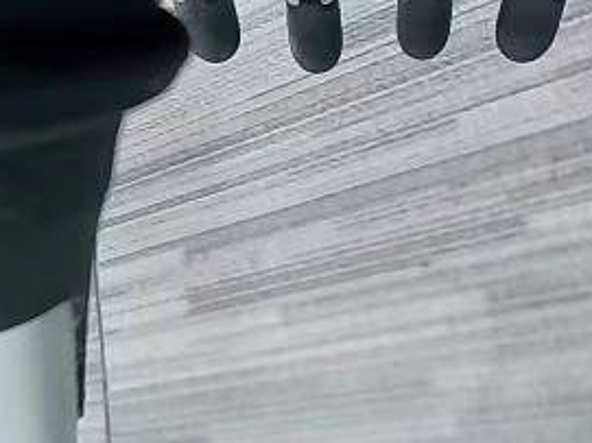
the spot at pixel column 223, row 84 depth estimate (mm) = 802
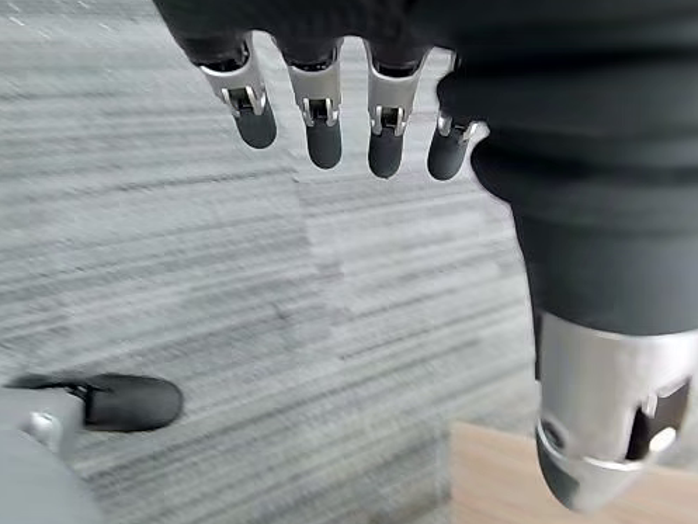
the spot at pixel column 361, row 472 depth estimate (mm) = 617
